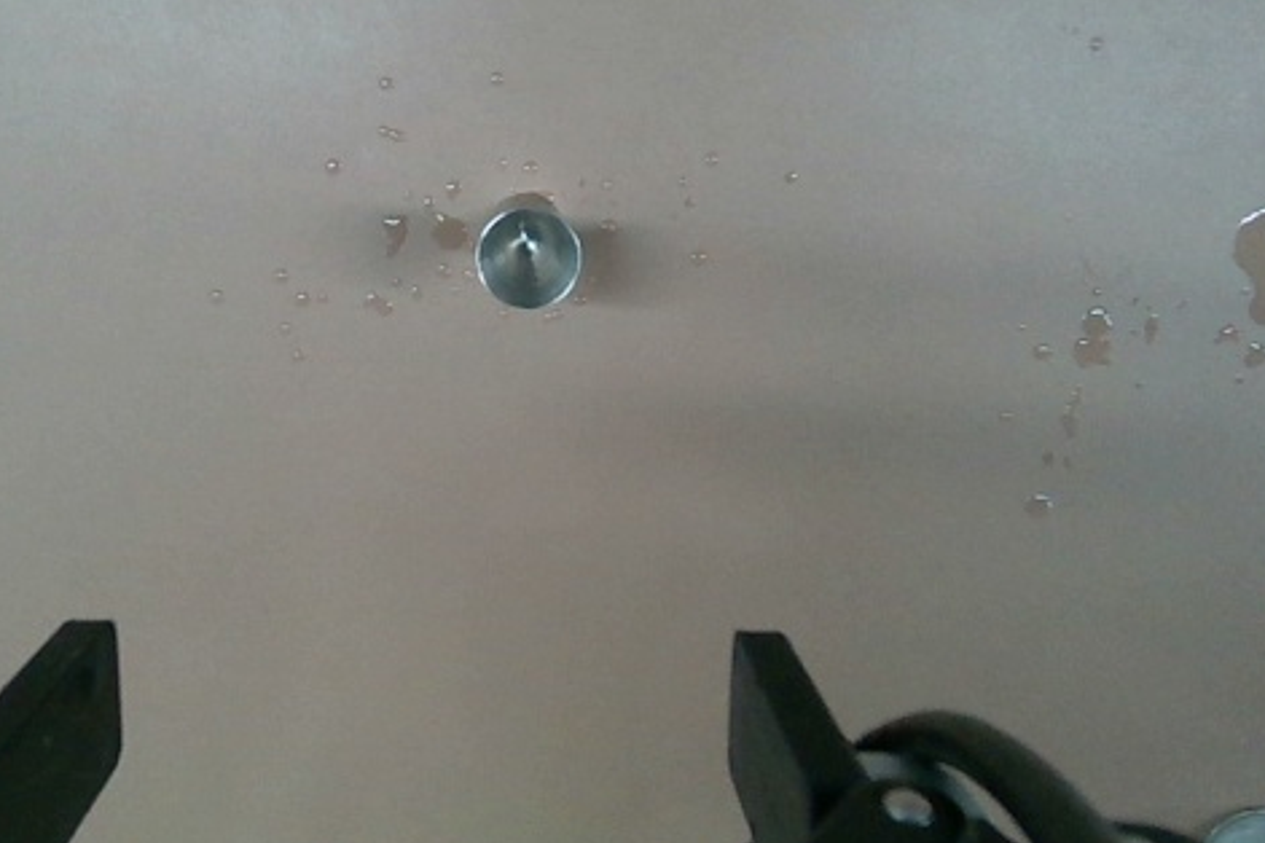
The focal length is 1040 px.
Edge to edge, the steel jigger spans 48 millimetres.
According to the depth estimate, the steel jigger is 482 millimetres from the camera.
